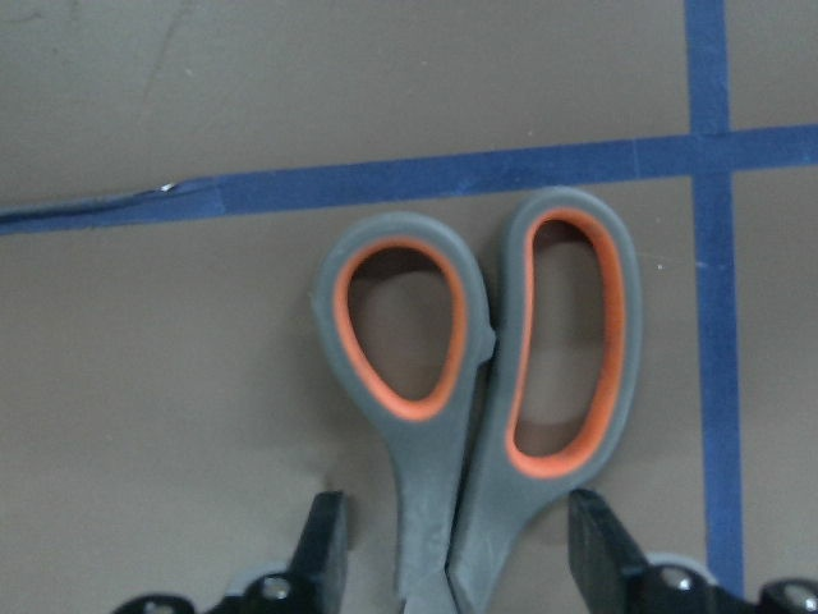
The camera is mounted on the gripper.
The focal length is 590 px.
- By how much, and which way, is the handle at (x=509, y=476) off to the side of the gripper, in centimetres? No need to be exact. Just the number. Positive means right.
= +1
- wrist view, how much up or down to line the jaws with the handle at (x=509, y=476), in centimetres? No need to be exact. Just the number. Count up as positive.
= +2
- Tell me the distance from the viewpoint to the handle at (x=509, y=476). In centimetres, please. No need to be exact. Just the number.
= 14
